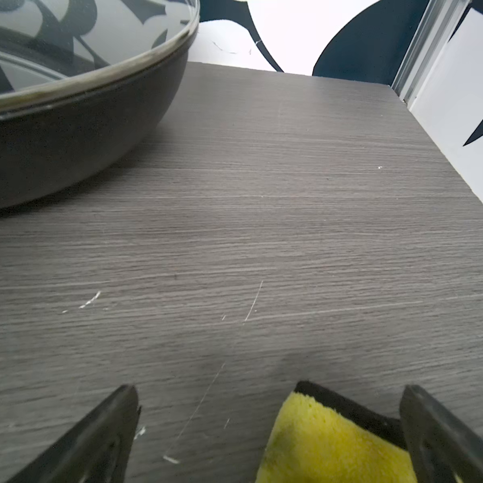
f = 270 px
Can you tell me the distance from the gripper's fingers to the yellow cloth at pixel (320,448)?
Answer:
3.1 cm.
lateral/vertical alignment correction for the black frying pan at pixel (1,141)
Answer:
Left by 11.5 cm; up by 7.4 cm.
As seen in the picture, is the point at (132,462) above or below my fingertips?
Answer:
Below.
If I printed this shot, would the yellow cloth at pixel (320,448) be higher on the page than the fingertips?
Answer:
No.
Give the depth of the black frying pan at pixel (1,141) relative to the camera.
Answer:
10.8 cm.
